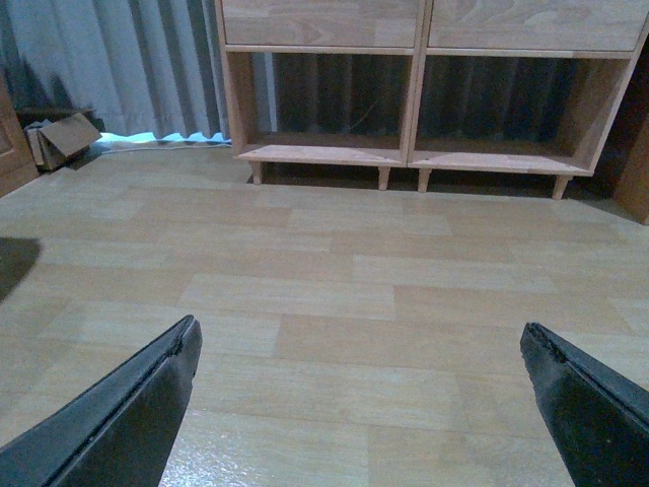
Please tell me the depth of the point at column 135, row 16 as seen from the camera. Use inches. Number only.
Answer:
59.3
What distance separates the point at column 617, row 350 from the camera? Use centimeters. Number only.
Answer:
79.5
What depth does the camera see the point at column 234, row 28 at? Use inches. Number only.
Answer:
44.3
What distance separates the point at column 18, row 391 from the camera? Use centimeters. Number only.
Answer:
70.0
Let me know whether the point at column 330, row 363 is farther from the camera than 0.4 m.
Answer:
Yes
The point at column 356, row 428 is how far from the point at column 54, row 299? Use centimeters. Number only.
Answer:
73.0
